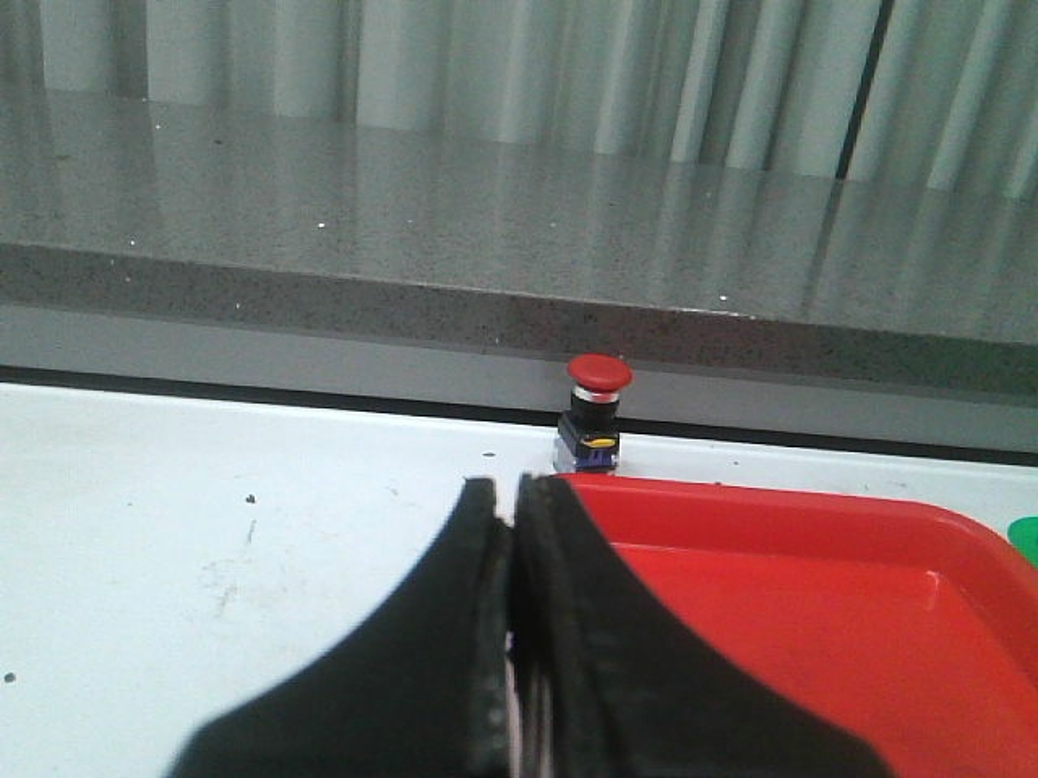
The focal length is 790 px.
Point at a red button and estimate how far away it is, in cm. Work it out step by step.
Location: (596, 371)
Edges: (570, 372), (631, 372)
Size in pixels = 631 − 570 = 61 px
Physical size ≈ 3.6 cm
Distance from the camera = focal length × physical size ÷ size in pixels = 790 × 3.6 ÷ 61 = 46.6 cm
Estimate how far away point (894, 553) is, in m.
0.439
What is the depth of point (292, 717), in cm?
6.1
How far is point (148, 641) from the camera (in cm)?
33.8
